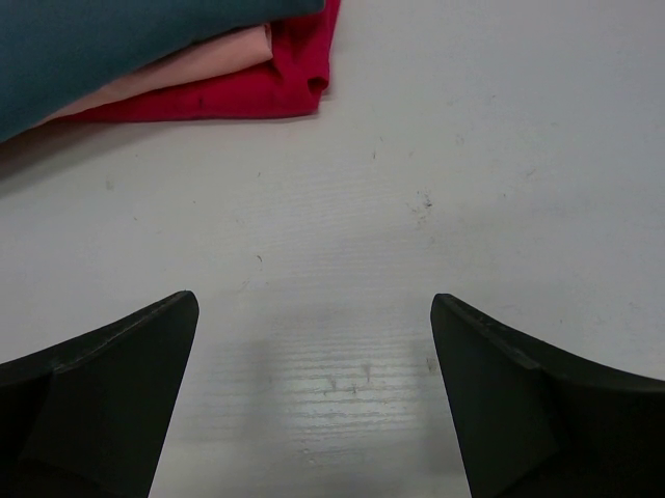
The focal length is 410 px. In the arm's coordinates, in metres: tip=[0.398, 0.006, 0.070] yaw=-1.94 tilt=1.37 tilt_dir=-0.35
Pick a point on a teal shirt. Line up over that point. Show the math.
Teal shirt: at (104, 42)
Going straight down, the gripper lands at: (326, 340)
Offset right in the picture ~ -0.112 m
Offset up in the picture ~ 0.142 m
Picture right, in the arm's axes = (cos(yaw), sin(yaw)) = (cos(-1.94), sin(-1.94)) = (-0.361, -0.933)
Picture up, in the arm's axes = (-sin(yaw), cos(yaw)) = (0.933, -0.361)
Move = offset right * picture right + offset up * picture up = -0.112 * (-0.361, -0.933) + 0.142 * (0.933, -0.361) = (0.173, 0.053) m
New position = tip + move = (0.398, 0.006) + (0.173, 0.053) = (0.571, 0.059) m
Length of the move = sqrt(0.173**2 + 0.053**2) = 0.181 m
Lined up before moving (within 0.02 m)? 0.181 >= 0.02, so no
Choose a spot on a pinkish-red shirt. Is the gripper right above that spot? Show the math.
Pinkish-red shirt: at (239, 88)
Going straight down, the gripper lands at: (326, 340)
Offset right in the picture ~ -0.051 m
Offset up in the picture ~ 0.145 m
Picture right, in the arm's axes = (cos(yaw), sin(yaw)) = (cos(-1.94), sin(-1.94)) = (-0.361, -0.933)
Picture up, in the arm's axes = (-sin(yaw), cos(yaw)) = (0.933, -0.361)
Move = offset right * picture right + offset up * picture up = -0.051 * (-0.361, -0.933) + 0.145 * (0.933, -0.361) = (0.154, -0.005) m
New position = tip + move = (0.398, 0.006) + (0.154, -0.005) = (0.552, 0.001) m
Length of the move = sqrt(0.154**2 + (-0.005)**2) = 0.154 m
Lined up (within 0.02 m)? 0.154 >= 0.02, so no
